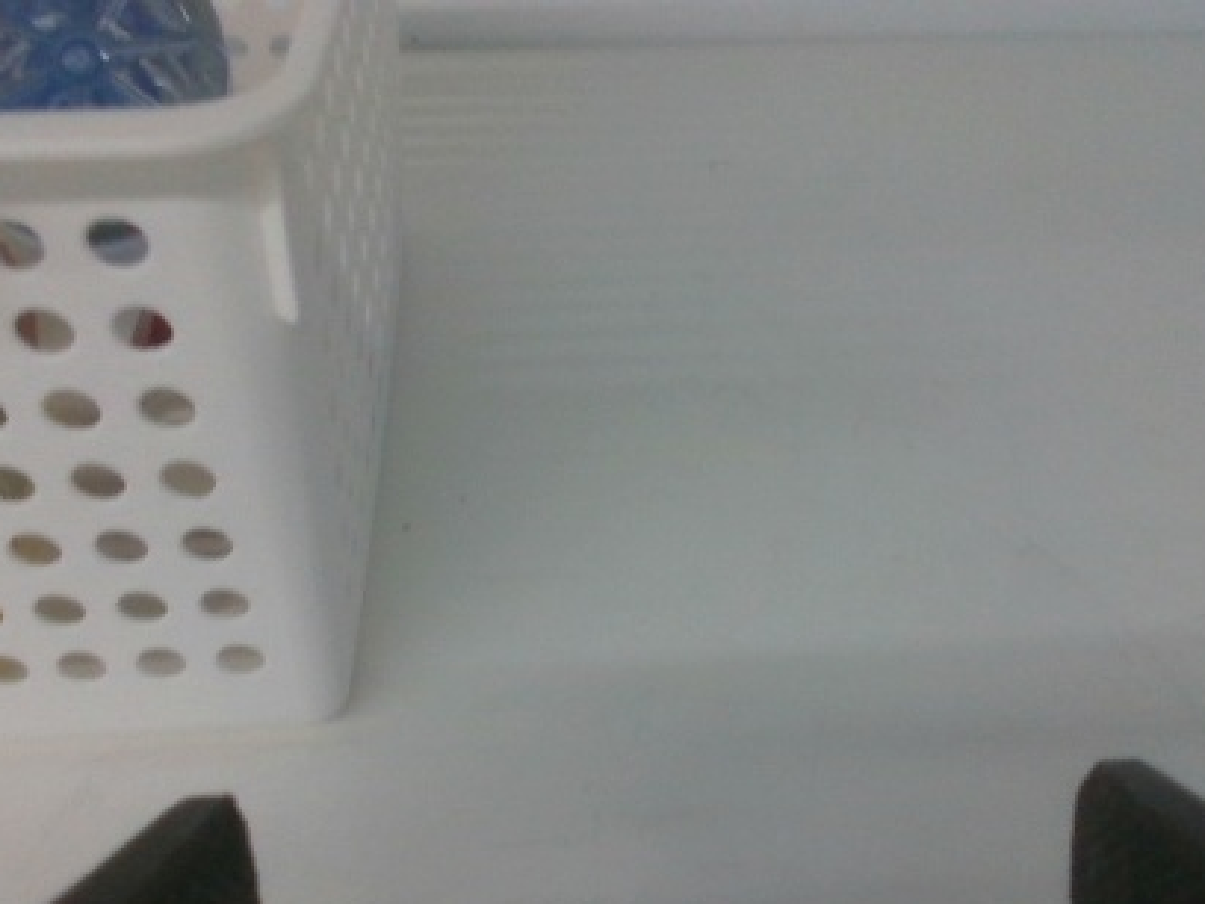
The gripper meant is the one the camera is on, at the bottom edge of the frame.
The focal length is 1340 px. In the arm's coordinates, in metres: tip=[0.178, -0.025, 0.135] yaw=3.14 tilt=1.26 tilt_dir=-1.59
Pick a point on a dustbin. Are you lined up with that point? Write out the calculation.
Dustbin: pixel (134, 533)
Where the gripper would land, going straight down: below the image
Offset right in the image ~ -0.090 m
Offset up in the image ~ 0.113 m
Image right, in the arm's axes = (cos(yaw), sin(yaw)) = (cos(3.14), sin(3.14)) = (-1.000, 0.002)
Image up, in the arm's axes = (-sin(yaw), cos(yaw)) = (-0.002, -1.000)
Move = offset right * image right + offset up * image up = -0.090 * (-1.000, 0.002) + 0.113 * (-0.002, -1.000) = (0.090, -0.113) m
New position = tip + move = (0.178, -0.025) + (0.090, -0.113) = (0.268, -0.138) m
Length of the move = sqrt(0.090**2 + (-0.113)**2) = 0.144 m
Lined up (within 0.02 m)? 0.144 >= 0.02, so no
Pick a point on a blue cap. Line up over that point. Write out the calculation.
Blue cap: pixel (66, 45)
Where the gripper would land, going straight down: below the image
Offset right in the image ~ -0.125 m
Offset up in the image ~ 0.221 m
Image right, in the arm's axes = (cos(yaw), sin(yaw)) = (cos(3.14), sin(3.14)) = (-1.000, 0.002)
Image up, in the arm's axes = (-sin(yaw), cos(yaw)) = (-0.002, -1.000)
Move = offset right * image right + offset up * image up = -0.125 * (-1.000, 0.002) + 0.221 * (-0.002, -1.000) = (0.125, -0.221) m
New position = tip + move = (0.178, -0.025) + (0.125, -0.221) = (0.303, -0.246) m
Length of the move = sqrt(0.125**2 + (-0.221)**2) = 0.254 m
Lined up before moving (within 0.02 m)? 0.254 >= 0.02, so no
